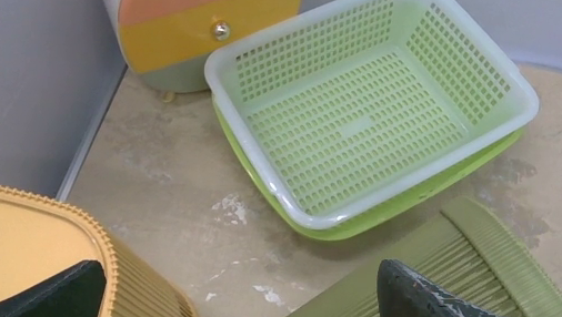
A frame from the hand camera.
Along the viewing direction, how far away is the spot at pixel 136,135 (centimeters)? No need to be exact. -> About 66 cm
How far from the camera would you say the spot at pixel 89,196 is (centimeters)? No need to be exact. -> About 61 cm
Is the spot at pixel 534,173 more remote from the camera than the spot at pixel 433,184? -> Yes
